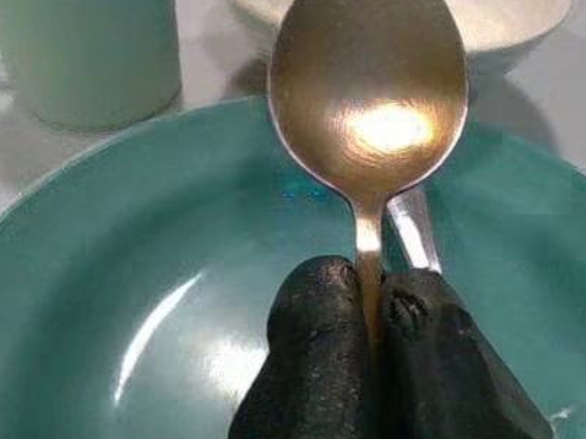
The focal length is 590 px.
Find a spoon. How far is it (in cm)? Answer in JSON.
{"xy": [366, 70], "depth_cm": 12.3}
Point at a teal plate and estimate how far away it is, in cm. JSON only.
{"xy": [67, 383], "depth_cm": 16.8}
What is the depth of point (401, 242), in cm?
19.9
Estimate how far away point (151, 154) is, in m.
0.204
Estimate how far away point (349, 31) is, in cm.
12.5
